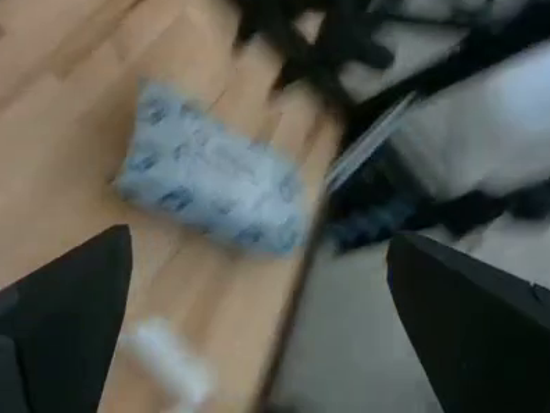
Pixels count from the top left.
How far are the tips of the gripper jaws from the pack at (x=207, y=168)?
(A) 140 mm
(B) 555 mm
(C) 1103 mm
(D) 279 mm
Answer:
D
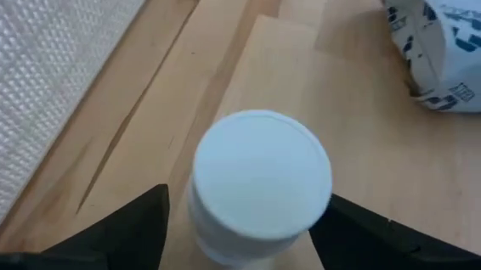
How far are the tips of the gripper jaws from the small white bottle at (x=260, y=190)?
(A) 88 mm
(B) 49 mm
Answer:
B
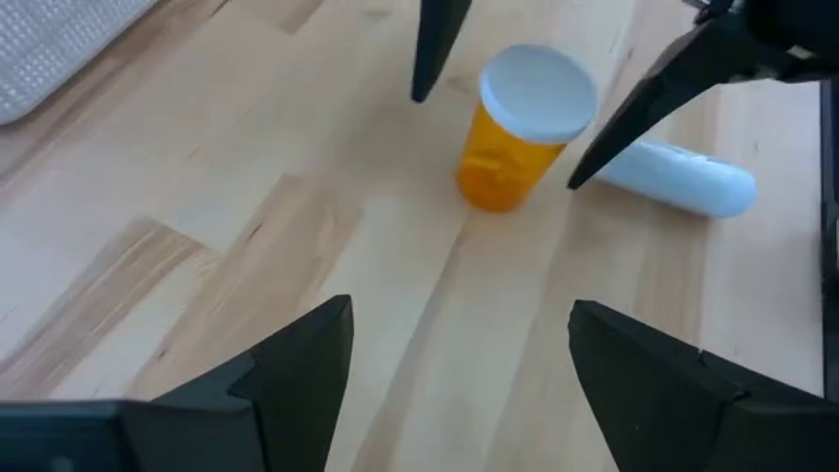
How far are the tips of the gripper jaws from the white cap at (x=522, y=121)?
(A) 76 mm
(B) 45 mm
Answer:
A
